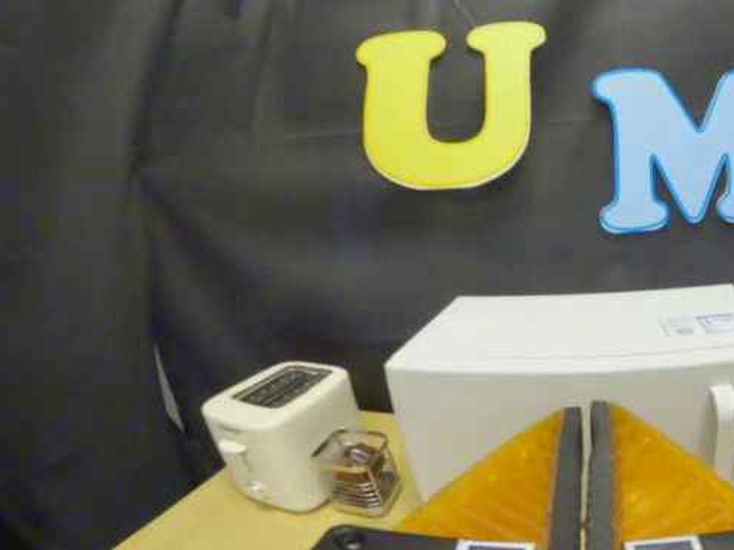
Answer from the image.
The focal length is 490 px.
Operator: Which has the larger distance to the camera, the white microwave at pixel 573,368 or the white toaster at pixel 272,414?
Robot: The white toaster.
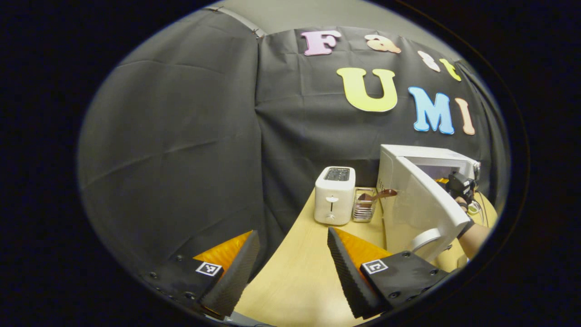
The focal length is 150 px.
Operator: Which has the larger distance to the camera, the white toaster at pixel 335,195 or the surface at 397,212?
Robot: The white toaster at pixel 335,195.
